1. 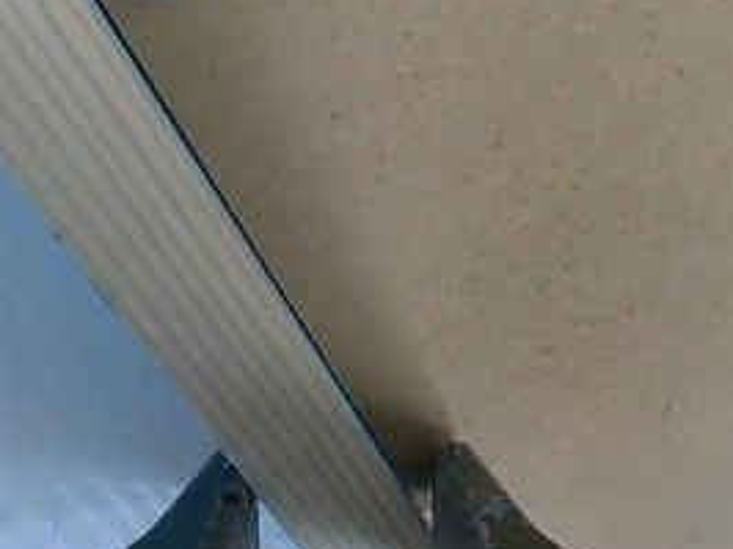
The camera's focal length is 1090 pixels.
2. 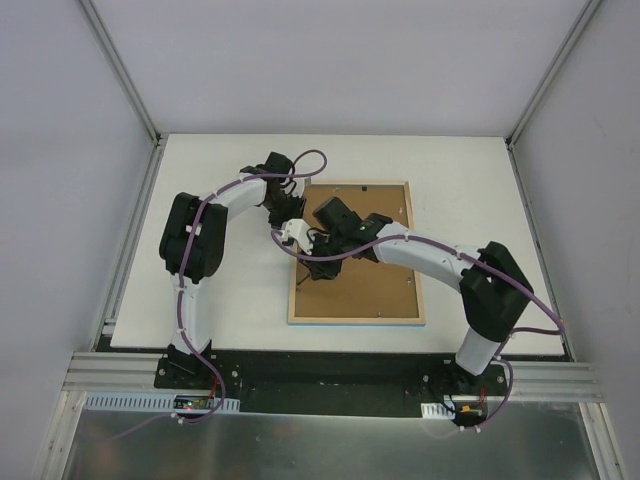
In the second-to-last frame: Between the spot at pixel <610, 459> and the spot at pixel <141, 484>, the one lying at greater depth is the spot at pixel <610, 459>.
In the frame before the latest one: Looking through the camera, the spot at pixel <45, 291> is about 12.5 centimetres away.
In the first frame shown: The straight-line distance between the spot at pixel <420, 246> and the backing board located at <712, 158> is 4.1 centimetres.
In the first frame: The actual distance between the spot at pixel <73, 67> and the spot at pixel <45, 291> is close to 3.5 centimetres.
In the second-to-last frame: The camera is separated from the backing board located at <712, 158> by 14.2 centimetres.
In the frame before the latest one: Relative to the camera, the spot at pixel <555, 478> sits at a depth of 16.6 centimetres.
